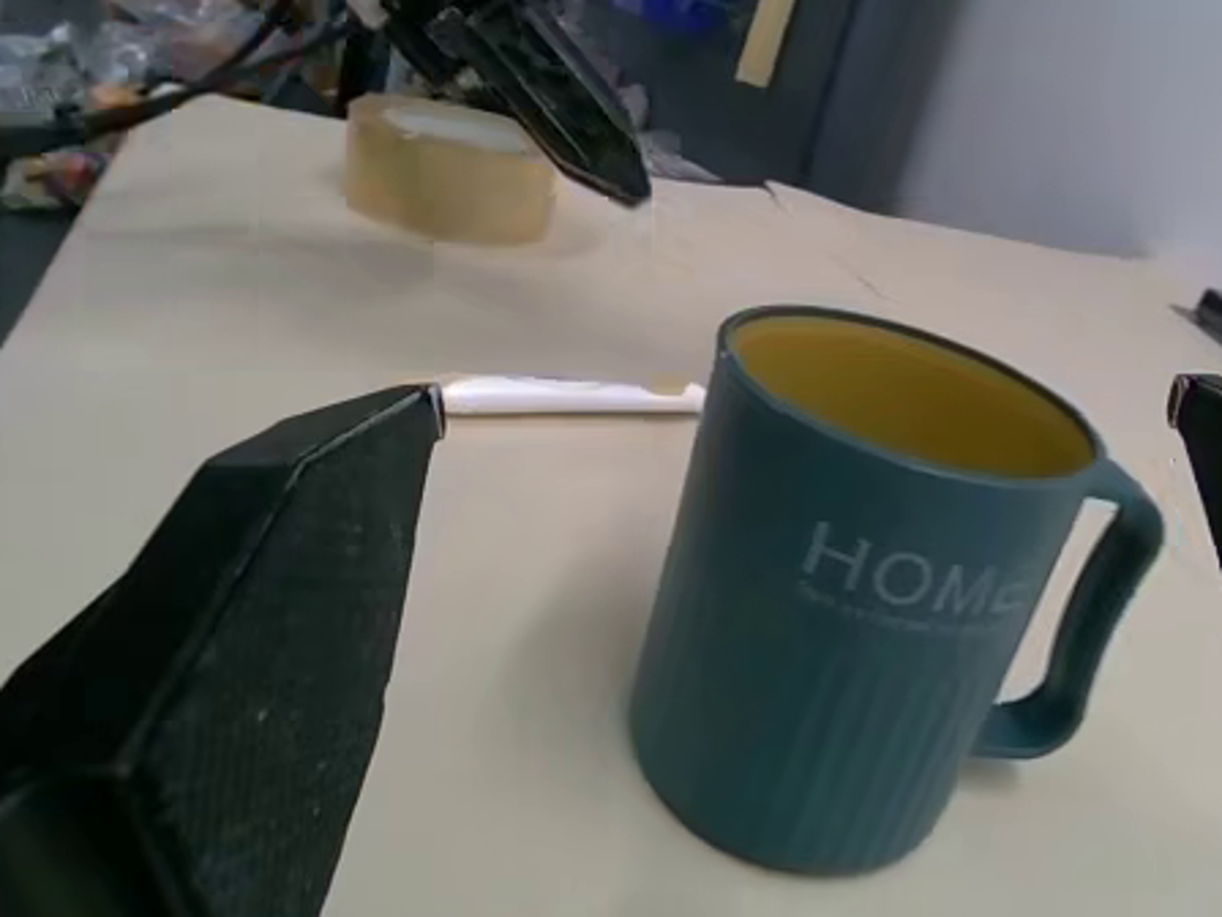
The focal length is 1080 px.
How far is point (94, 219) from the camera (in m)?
0.399
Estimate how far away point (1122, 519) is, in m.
0.216
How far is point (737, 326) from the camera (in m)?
0.216
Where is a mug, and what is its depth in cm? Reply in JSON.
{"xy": [887, 489], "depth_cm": 17.7}
